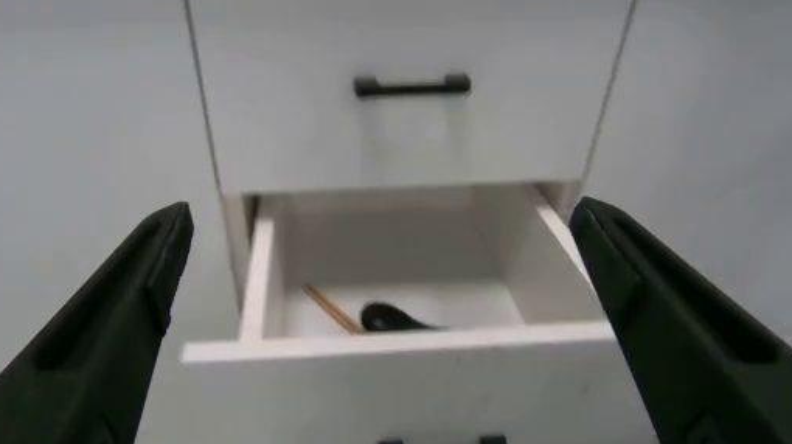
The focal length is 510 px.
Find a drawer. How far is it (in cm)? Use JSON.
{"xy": [305, 25], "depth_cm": 42.2}
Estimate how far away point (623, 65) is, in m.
0.469
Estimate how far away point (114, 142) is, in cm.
46.0
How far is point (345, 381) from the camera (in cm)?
33.9
